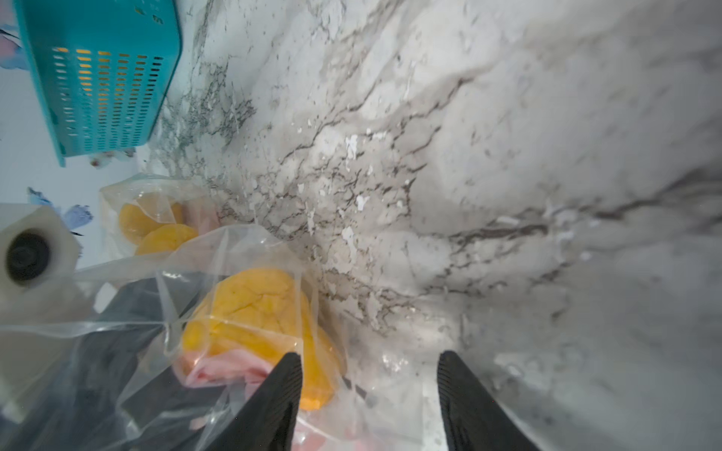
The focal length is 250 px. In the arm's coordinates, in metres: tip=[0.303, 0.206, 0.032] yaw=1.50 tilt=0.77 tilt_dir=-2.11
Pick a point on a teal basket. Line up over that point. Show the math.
Teal basket: pixel (103, 47)
Going straight down, the gripper lands at: (404, 335)
Gap right in the image ≈ -0.268 m
Gap up in the image ≈ 0.172 m
Image right, in the arm's axes = (cos(yaw), sin(yaw)) = (cos(1.50), sin(1.50)) = (0.071, 0.997)
Image up, in the arm's axes = (-sin(yaw), cos(yaw)) = (-0.997, 0.071)
Move = gap right × image right + gap up × image up = -0.268 × (0.071, 0.997) + 0.172 × (-0.997, 0.071) = (-0.191, -0.255) m
Goal = tip + move = (0.303, 0.206) + (-0.191, -0.255) = (0.112, -0.049) m
Length of the move = √((-0.191)² + (-0.255)²) = 0.319 m
Lined up before the move (within 0.02 m)? 0.319 ≥ 0.02, so no
